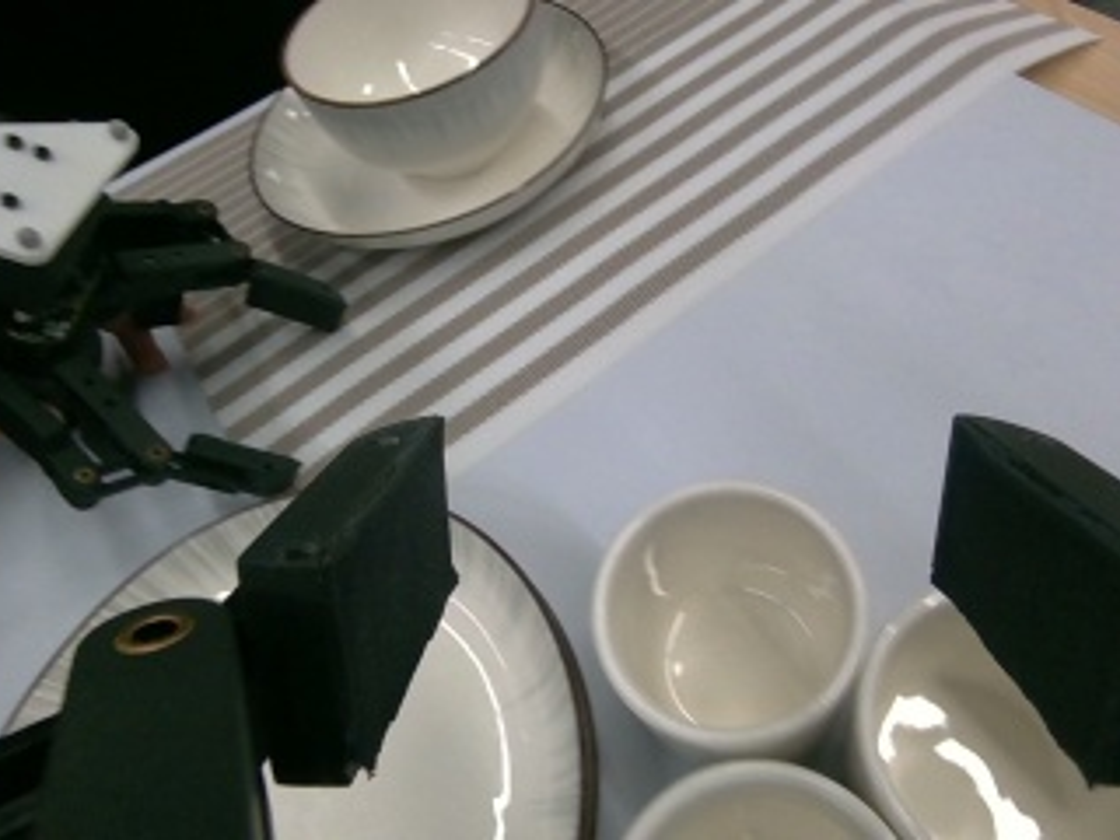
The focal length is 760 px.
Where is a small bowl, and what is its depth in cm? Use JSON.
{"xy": [729, 596], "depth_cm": 23.6}
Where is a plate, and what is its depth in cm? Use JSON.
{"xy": [488, 771], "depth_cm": 21.8}
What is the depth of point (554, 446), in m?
0.288
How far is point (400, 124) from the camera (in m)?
0.308
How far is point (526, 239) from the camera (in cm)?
35.0
